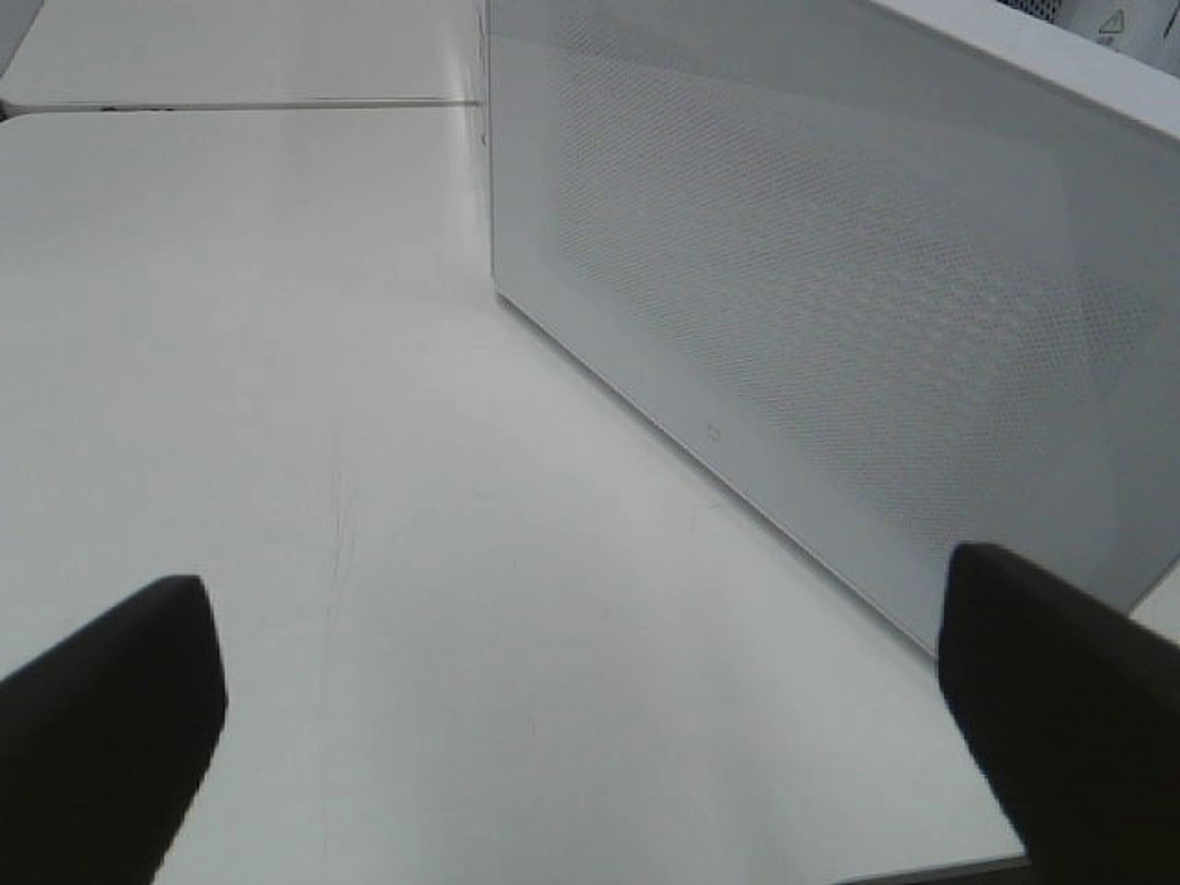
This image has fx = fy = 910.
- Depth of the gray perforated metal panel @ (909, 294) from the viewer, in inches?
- 12.4 inches
